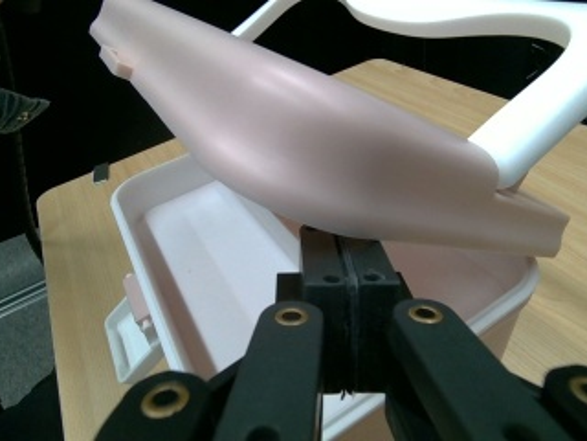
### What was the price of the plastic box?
The photo cannot tell.

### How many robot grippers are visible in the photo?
One gripper.

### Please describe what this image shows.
A black gripper is positioned at an open white and pale pink plastic box with a raised lid and a white handle, which rests on a light wooden table.

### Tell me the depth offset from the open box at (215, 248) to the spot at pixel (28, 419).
15 centimetres.

